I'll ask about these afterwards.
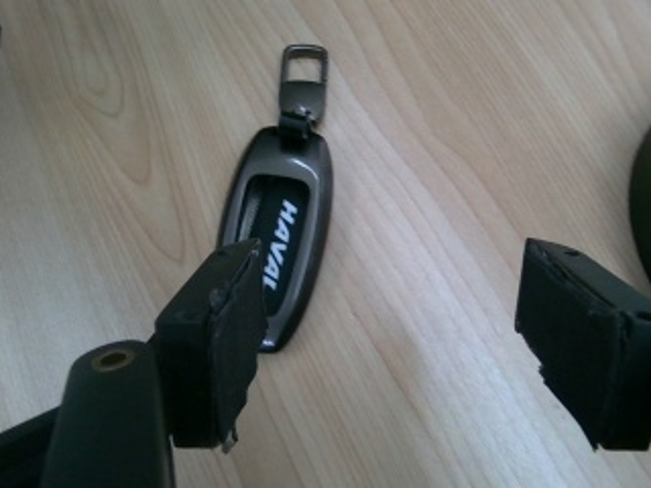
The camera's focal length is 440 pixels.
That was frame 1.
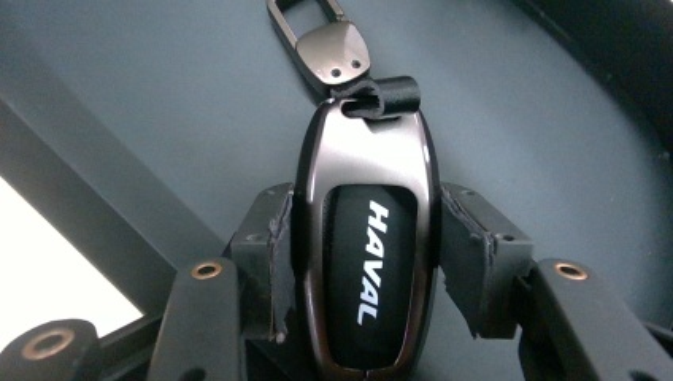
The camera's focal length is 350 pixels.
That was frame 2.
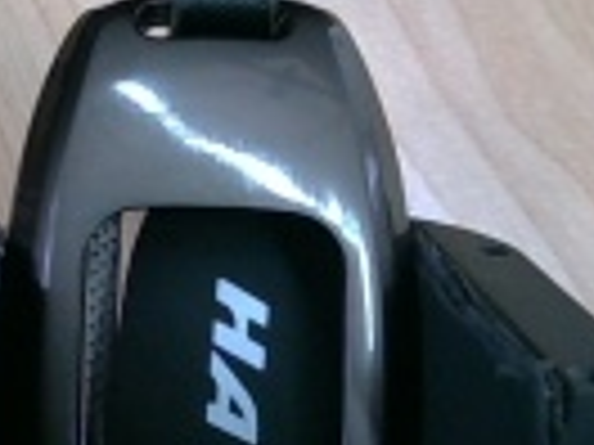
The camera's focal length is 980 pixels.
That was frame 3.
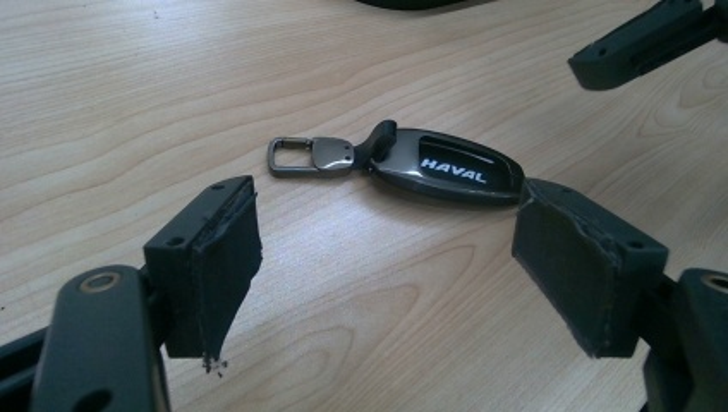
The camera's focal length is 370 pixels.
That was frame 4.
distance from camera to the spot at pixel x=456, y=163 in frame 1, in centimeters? 19.0 cm
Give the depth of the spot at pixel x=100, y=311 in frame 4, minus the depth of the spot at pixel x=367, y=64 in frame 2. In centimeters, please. -4.7 cm
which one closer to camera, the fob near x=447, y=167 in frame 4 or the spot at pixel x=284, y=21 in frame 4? the fob near x=447, y=167 in frame 4
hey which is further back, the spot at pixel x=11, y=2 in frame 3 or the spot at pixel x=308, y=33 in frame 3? the spot at pixel x=11, y=2 in frame 3
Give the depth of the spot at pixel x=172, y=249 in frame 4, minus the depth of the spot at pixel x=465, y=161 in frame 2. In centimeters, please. -4.5 cm
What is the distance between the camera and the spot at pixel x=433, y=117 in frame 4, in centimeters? 22.7 cm
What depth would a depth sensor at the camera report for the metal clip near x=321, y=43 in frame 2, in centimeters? 11.1 cm
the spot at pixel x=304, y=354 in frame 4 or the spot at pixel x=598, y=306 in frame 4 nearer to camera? the spot at pixel x=598, y=306 in frame 4
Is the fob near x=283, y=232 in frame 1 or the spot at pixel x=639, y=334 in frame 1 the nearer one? the spot at pixel x=639, y=334 in frame 1
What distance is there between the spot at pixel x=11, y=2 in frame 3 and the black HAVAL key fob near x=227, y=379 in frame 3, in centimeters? 12.0 cm
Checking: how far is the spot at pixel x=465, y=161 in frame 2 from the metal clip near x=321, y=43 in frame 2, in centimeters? 6.2 cm
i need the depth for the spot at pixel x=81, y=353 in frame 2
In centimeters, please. 5.0 cm
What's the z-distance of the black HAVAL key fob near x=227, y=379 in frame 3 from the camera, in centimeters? 8.3 cm
